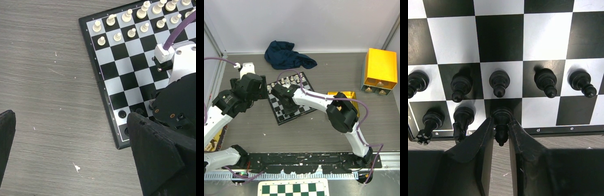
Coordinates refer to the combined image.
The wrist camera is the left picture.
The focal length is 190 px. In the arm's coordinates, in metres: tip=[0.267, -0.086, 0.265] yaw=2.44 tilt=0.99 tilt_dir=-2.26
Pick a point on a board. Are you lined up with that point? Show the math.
Board: pixel (124, 80)
Where the gripper would land if lowered straight down: (74, 114)
Gap right in the image ≈ 0.102 m
Gap up in the image ≈ 0.069 m
Image right, in the arm's axes = (cos(yaw), sin(yaw)) = (cos(2.44), sin(2.44)) = (-0.764, 0.645)
Image up, in the arm's axes = (-sin(yaw), cos(yaw)) = (-0.645, -0.764)
Move = gap right * image right + gap up * image up = 0.102 * (-0.764, 0.645) + 0.069 * (-0.645, -0.764) = (-0.122, 0.013) m
Goal = tip + move = (0.267, -0.086) + (-0.122, 0.013) = (0.145, -0.073) m
Distance to move = sqrt((-0.122)^2 + 0.013^2) = 0.123 m
Lined up (within 0.02 m)? 0.123 >= 0.02, so no
